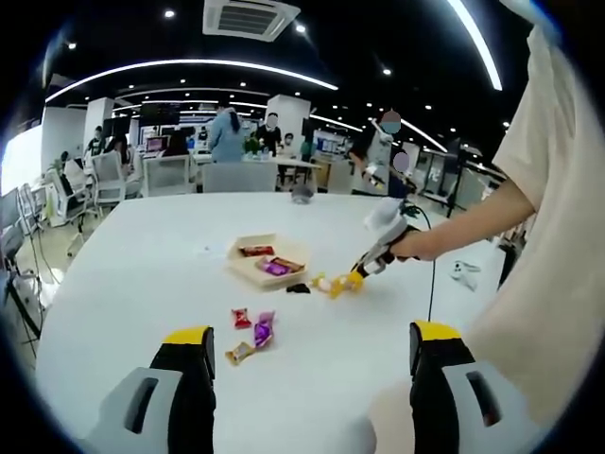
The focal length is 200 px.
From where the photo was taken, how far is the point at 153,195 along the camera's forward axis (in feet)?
4.71

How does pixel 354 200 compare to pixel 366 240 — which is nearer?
pixel 366 240

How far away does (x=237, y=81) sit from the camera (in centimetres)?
415.3

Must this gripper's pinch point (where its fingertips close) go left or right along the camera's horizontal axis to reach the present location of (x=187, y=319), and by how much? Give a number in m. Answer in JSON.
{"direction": "left", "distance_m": 0.217}

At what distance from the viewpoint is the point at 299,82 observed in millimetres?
4271

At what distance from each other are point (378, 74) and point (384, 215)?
4.46 meters

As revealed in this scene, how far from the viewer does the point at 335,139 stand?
5.55 m

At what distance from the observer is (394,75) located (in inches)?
113.13

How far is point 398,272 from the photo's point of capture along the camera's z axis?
1.849 ft

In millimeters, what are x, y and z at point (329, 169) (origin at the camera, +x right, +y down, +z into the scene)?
(520, -1534, 4717)

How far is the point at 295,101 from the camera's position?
15.700ft

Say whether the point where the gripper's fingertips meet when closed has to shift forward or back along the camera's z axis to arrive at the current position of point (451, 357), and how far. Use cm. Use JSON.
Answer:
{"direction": "back", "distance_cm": 6.8}

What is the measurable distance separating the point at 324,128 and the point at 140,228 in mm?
5936

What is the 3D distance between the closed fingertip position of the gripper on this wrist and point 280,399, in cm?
20.0

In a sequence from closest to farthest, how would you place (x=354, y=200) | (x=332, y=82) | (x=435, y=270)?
(x=435, y=270), (x=354, y=200), (x=332, y=82)

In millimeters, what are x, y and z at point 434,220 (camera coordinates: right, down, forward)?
(961, -90, 1309)

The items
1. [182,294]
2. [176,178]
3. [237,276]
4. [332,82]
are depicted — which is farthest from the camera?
[332,82]

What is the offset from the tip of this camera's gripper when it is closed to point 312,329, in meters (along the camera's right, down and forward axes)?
(0.010, 0.127, 0.214)

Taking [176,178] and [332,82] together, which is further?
[332,82]

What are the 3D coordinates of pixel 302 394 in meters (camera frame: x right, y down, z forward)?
(-0.009, 0.230, 0.216)

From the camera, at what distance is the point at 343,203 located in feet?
3.92

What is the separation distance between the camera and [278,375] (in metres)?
0.24

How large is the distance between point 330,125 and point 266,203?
18.049 ft

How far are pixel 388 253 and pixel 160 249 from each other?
1.912ft

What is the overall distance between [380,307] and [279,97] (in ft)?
18.95

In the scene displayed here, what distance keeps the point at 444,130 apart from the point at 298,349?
666.1 centimetres

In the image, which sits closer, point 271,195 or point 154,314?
point 154,314
